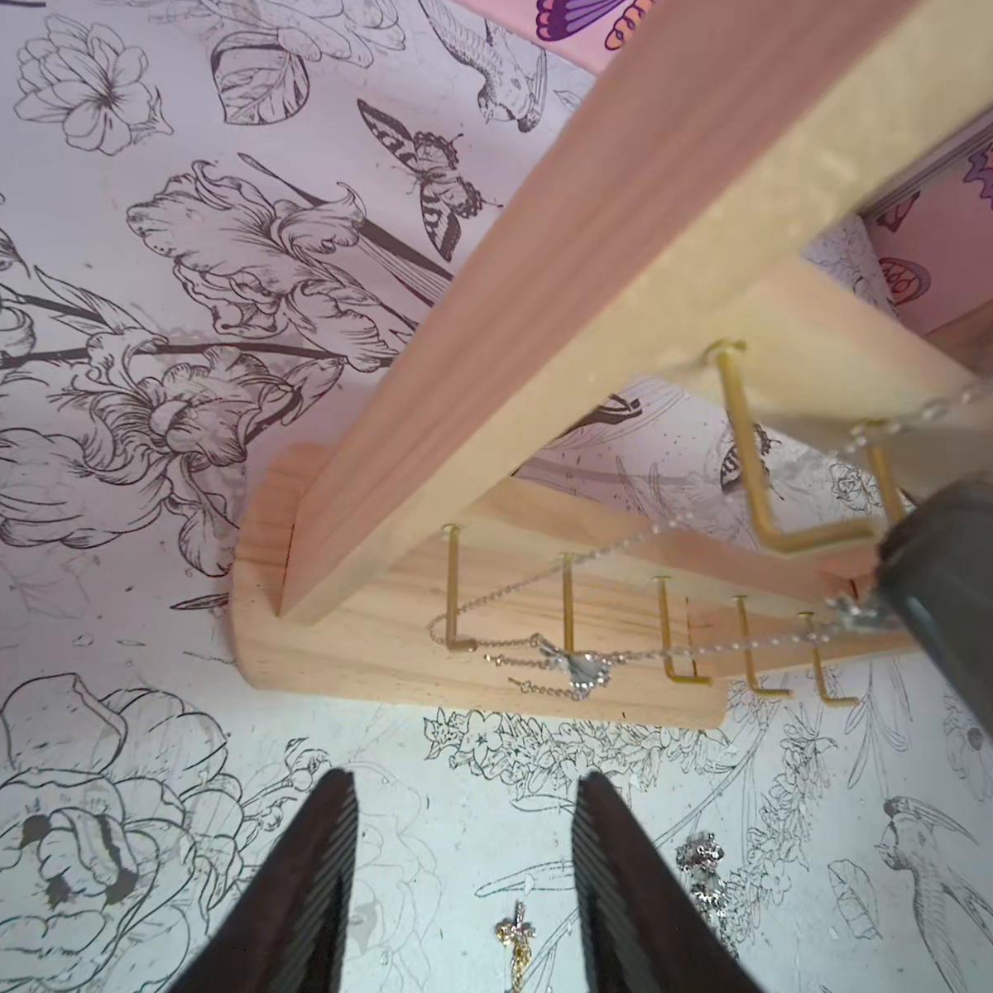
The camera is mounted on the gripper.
Before grasping the cross near (513, 923), should you move the gripper right? Write 1 for yes and 0 for no. 1
how far in front of the tool tip is the cross near (513, 923), along the approach That'd be 5.8 centimeters.
In the gripper's own coordinates, how far up or down is the cross near (513, 923) from its approach axis? Target offset 14.9 centimeters down.
